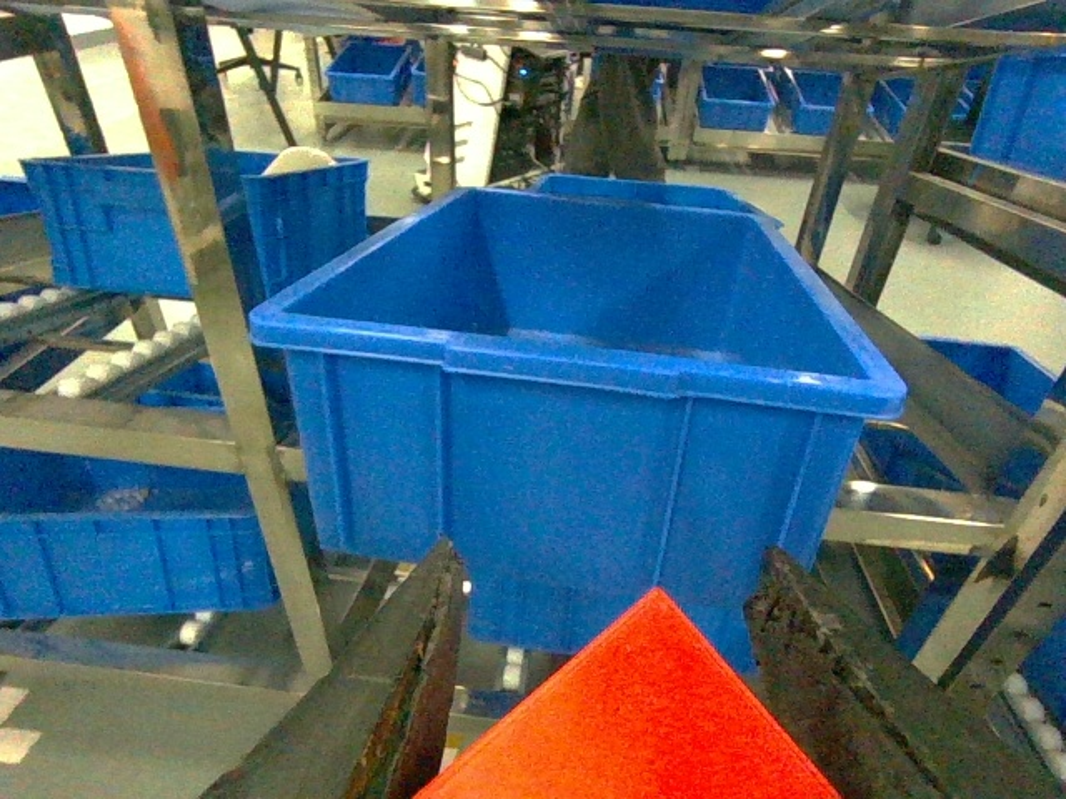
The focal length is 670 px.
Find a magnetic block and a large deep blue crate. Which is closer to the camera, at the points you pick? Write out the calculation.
Magnetic block: pixel (642, 724), depth ≈ 6.3 cm
Large deep blue crate: pixel (583, 418), depth ≈ 36.3 cm
Comparison: 6.3 < 36.3
Closer to the camera: magnetic block
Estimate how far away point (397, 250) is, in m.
0.553
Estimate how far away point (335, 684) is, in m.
0.070
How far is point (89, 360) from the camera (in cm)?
86.8
